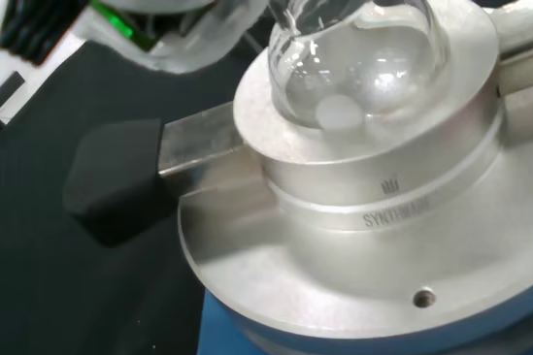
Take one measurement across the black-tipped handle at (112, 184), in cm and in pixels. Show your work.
Physical size ≈ 3.0 cm
Endpoints: (64, 192), (159, 177)
Size in the image = √((159 − 64)² + (192 − 177)²) = 96 px
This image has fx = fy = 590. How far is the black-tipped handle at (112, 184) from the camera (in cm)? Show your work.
Distance from the camera = focal length × physical size ÷ size in the image = 590 × 3.0 ÷ 96 = 18.4 cm
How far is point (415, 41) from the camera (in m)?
0.156
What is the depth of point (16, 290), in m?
0.355
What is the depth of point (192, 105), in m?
0.421
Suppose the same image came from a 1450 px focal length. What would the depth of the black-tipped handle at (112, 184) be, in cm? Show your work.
Distance from the camera = focal length × physical size ÷ size in the image = 1450 × 3.0 ÷ 96 = 45.3 cm
